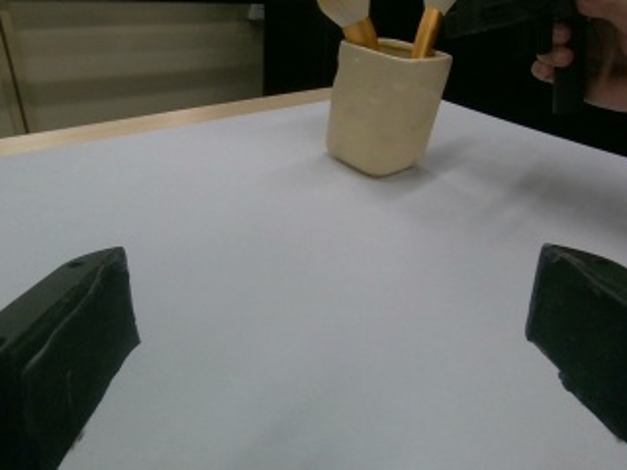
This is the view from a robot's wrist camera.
Quick one: depth of pixel <26, 30>?
[1] 236 cm
[2] 471 cm
[3] 938 cm
[4] 119 cm
Answer: [4]
How far is pixel <177, 57> from pixel <26, 30>?
[1] 51 cm
[2] 8 cm
[3] 28 cm
[4] 15 cm
Answer: [1]
Which is the closer of the two, pixel <563, 46> or pixel <75, 380>?
[1] pixel <75, 380>
[2] pixel <563, 46>
Answer: [1]
distance camera pixel <177, 57>
[1] 78 cm
[2] 157 cm
Answer: [2]
Which one is closer to the lens, pixel <63, 173> or pixel <22, 44>, in this image?
[1] pixel <22, 44>
[2] pixel <63, 173>
Answer: [2]
What's the camera's distance to pixel <277, 402>?
[1] 9 cm
[2] 19 cm
Answer: [2]
